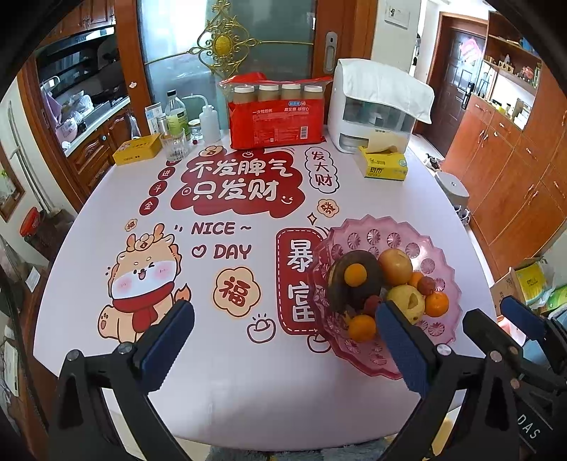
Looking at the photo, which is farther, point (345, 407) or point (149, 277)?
point (149, 277)

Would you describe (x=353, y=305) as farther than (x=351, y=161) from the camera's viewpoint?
No

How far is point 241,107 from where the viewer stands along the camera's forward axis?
19.77 inches

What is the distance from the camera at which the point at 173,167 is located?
570mm

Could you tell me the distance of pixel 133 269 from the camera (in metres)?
0.368

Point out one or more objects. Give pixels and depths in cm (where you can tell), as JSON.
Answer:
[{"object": "glass", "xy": [175, 145]}, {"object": "red cup pack", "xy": [276, 117], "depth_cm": 54.7}, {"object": "white dispenser", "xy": [375, 113], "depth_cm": 50.5}, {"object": "table", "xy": [247, 390], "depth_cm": 26.1}, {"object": "yellow tissue box", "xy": [384, 166], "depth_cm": 51.6}]

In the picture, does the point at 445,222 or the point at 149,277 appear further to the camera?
the point at 445,222

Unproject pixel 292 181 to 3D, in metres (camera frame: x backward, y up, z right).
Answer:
(-0.529, 0.148, 0.026)

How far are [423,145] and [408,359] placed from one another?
10.486 ft

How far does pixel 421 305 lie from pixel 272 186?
0.409m

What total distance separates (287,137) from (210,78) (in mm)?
372

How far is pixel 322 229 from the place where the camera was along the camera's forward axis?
0.440 m

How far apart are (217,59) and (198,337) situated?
78.9 centimetres

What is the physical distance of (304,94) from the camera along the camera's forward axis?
20.61 inches

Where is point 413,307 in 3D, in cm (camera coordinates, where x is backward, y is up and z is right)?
(-27.9, -10.2, 20.0)

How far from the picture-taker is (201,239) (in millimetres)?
416

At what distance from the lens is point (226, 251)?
1.323ft

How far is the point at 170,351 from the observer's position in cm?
8.1
